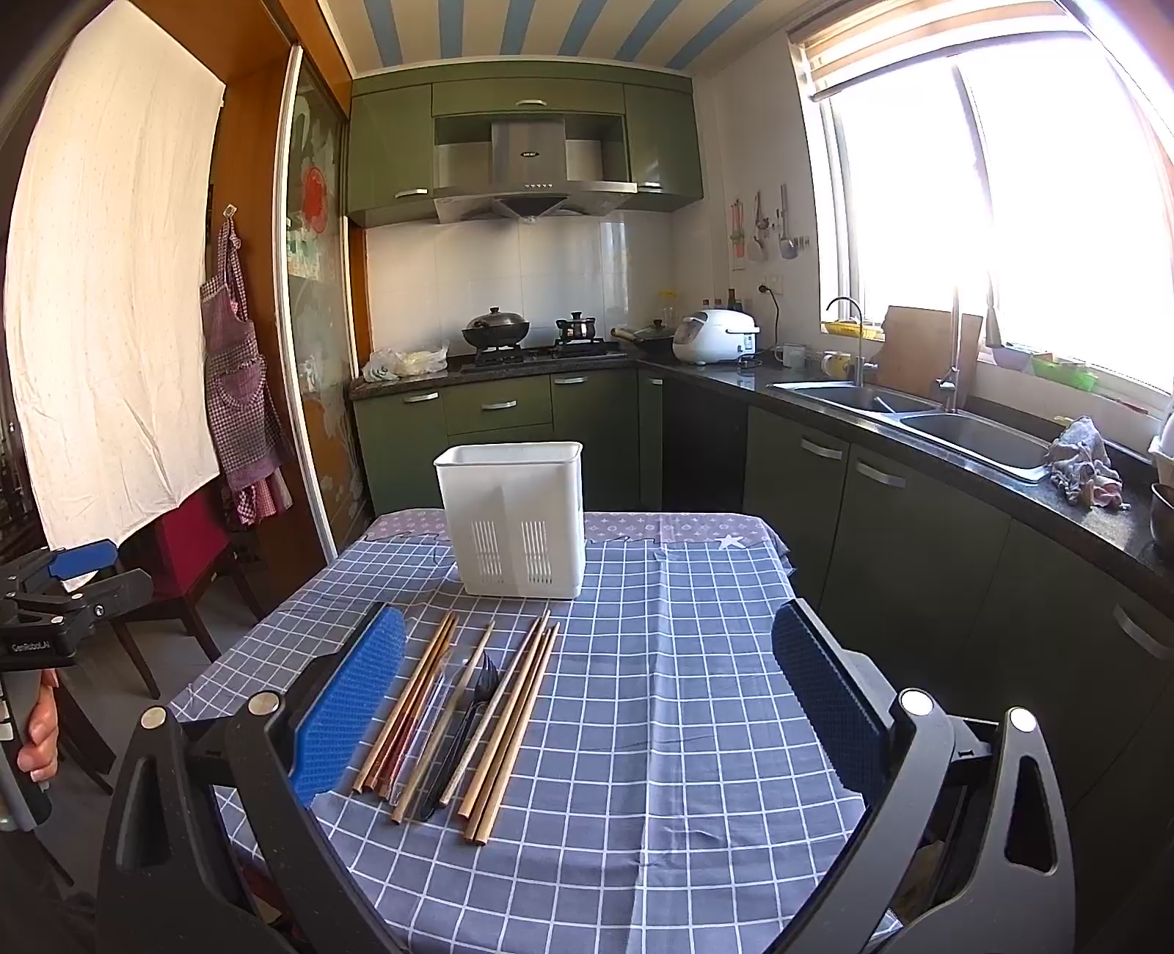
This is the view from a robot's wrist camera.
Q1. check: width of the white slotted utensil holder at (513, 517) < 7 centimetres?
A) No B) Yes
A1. A)

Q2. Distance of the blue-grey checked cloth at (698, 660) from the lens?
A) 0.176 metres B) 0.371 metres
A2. B)

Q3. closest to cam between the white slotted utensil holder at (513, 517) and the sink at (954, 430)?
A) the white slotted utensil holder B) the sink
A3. A)

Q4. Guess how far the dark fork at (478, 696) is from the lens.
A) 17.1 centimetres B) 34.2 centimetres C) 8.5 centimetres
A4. B)

